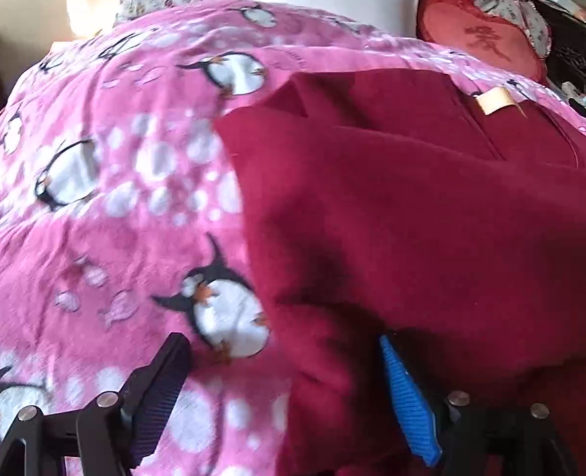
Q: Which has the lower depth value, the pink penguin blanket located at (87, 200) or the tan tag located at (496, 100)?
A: pink penguin blanket
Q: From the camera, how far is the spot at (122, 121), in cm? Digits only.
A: 14.4
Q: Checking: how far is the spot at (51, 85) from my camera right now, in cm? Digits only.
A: 16.7
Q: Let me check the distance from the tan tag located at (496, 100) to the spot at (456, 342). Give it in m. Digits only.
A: 0.174
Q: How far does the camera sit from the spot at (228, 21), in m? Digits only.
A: 0.214
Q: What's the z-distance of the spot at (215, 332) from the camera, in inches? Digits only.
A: 4.7
